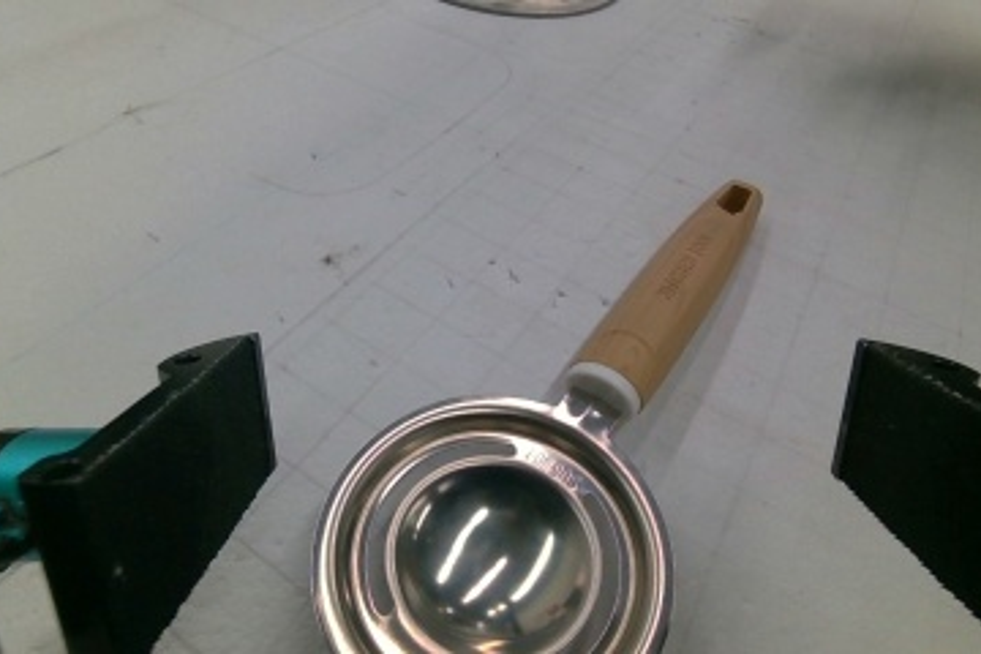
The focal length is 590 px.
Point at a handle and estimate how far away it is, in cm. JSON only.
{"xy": [628, 355], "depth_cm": 14.9}
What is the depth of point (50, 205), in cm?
19.3
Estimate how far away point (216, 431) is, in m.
0.076
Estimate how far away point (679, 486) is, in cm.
14.9
